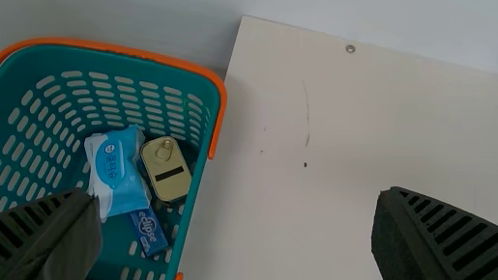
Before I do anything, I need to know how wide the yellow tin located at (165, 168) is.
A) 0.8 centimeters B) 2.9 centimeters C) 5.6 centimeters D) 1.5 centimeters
C

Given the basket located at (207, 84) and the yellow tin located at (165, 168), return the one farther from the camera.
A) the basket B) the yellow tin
B

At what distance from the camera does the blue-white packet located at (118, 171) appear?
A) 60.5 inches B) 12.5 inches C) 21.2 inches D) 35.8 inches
C

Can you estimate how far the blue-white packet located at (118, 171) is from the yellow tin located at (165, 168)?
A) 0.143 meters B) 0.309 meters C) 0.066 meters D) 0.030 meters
C

